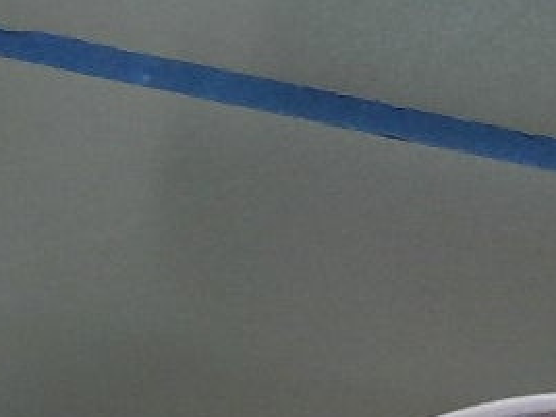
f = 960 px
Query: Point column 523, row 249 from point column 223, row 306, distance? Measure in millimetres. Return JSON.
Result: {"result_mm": 95}
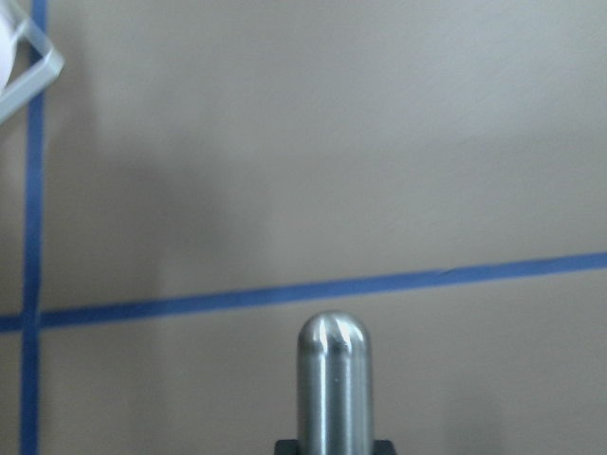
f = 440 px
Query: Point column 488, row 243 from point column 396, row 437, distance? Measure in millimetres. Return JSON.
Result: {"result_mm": 123}
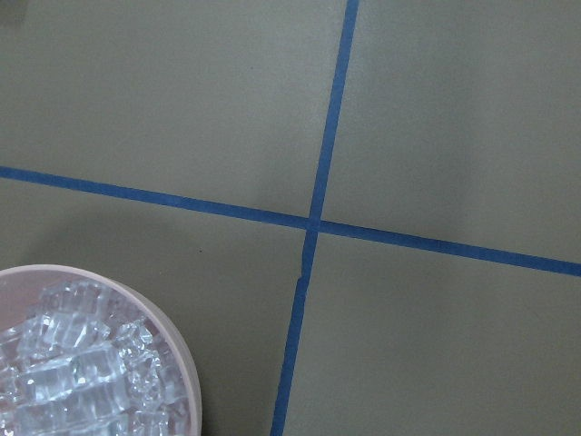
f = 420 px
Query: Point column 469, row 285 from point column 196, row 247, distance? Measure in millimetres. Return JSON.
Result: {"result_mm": 227}
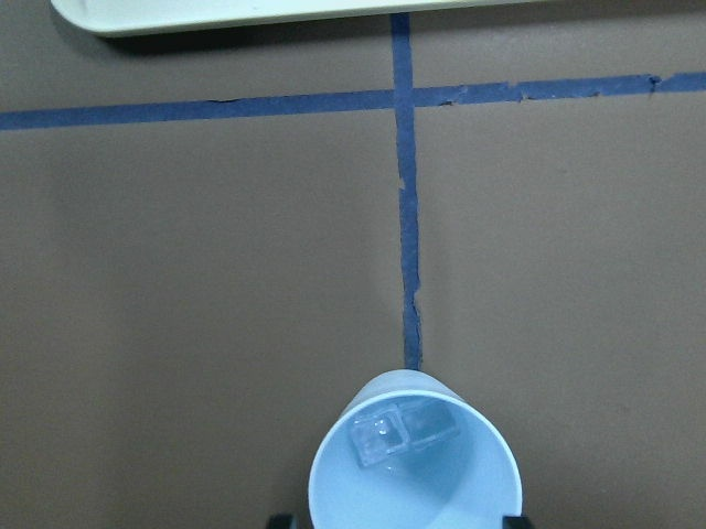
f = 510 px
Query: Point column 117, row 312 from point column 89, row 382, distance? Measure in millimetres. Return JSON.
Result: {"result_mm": 42}
